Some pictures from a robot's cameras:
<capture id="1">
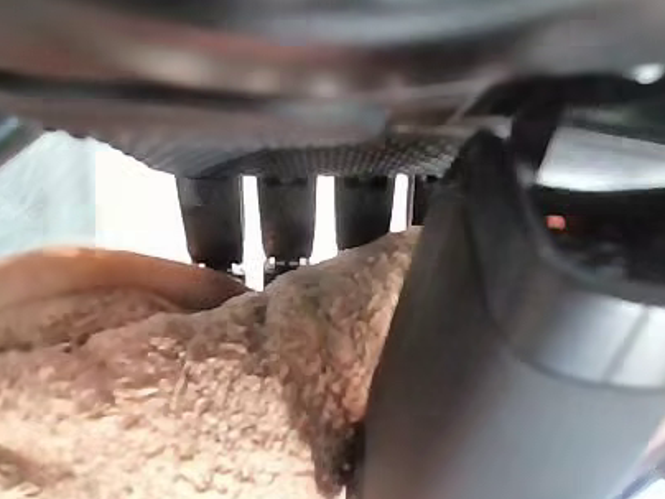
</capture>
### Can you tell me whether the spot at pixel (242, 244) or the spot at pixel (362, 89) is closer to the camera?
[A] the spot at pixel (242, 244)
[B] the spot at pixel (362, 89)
B

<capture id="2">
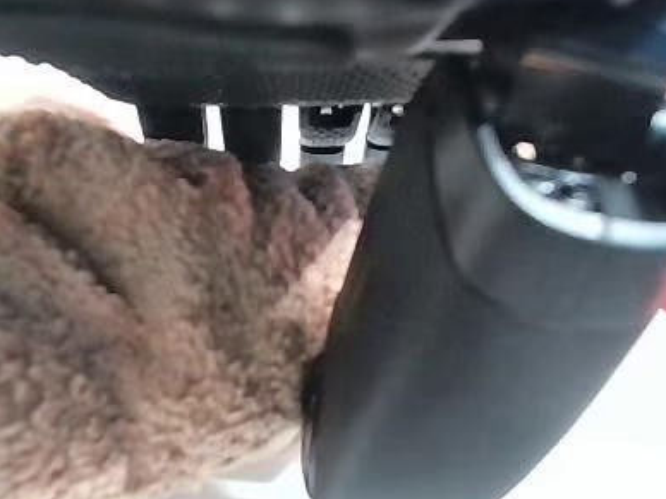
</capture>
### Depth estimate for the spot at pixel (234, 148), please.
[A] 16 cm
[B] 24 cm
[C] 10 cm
C

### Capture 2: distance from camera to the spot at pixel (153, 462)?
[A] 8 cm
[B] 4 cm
A

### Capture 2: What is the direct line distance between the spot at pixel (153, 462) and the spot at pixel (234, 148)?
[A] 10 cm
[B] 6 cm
B

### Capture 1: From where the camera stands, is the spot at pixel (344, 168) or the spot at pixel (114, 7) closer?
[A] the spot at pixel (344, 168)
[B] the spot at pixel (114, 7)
B

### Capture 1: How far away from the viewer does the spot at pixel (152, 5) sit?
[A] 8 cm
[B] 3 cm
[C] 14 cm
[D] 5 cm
D

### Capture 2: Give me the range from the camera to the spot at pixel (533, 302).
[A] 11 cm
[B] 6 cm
B

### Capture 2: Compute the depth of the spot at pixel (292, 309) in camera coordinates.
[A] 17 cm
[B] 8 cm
B

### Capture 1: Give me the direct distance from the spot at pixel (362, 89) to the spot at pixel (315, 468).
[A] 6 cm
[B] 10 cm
A

